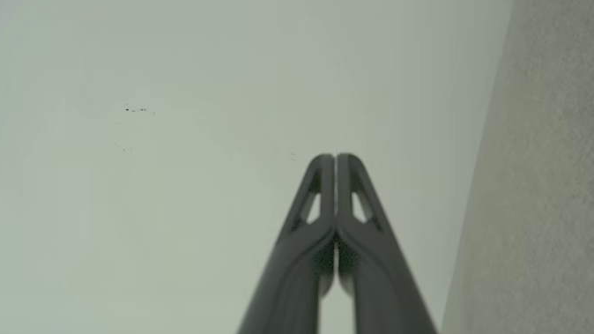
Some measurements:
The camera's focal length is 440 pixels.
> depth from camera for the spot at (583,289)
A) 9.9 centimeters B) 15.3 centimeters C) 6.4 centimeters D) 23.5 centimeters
D
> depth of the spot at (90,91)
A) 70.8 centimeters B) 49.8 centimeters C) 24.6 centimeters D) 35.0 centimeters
A
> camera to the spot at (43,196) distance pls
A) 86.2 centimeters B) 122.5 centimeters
A
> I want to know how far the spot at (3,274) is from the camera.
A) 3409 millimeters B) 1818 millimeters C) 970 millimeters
C
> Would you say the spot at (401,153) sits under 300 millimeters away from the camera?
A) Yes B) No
B
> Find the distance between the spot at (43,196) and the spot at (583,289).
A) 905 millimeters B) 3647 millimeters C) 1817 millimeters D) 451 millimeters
A
